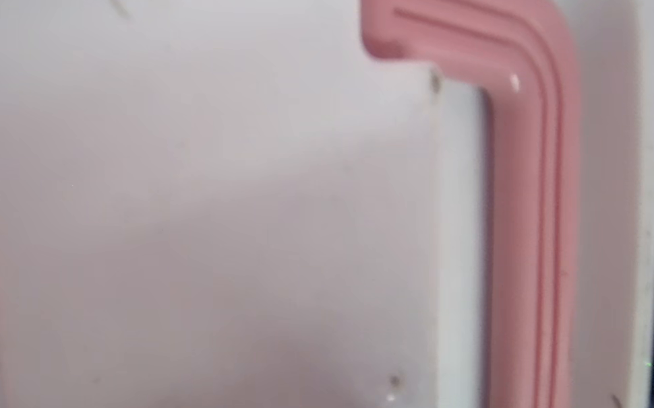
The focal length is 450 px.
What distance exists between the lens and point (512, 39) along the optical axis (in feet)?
0.288

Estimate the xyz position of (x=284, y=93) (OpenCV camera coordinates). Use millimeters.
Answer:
(-6, -14, 63)

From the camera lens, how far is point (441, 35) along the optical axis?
8.0 centimetres

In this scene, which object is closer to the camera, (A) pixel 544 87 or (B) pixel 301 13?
(B) pixel 301 13

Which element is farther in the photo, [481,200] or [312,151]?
[481,200]

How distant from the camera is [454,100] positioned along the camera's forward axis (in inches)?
3.44

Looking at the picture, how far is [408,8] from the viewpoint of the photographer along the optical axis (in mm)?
76

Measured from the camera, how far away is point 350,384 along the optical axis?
7.8 cm

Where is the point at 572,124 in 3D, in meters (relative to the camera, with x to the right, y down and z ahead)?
(0.044, -0.013, 0.100)

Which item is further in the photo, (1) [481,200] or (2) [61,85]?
(1) [481,200]

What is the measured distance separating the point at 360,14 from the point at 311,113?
1.6 centimetres

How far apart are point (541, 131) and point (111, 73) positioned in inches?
3.10

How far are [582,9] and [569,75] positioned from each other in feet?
0.053

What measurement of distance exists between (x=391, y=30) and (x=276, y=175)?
0.028 m

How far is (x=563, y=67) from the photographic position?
3.78 inches

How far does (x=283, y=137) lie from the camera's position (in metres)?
0.064

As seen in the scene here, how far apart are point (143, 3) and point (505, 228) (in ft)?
0.258

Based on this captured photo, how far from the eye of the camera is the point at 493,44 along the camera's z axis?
8.6 cm

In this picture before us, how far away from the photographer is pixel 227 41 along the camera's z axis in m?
0.058

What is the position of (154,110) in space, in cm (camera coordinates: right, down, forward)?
(-2.2, -1.1, 5.4)
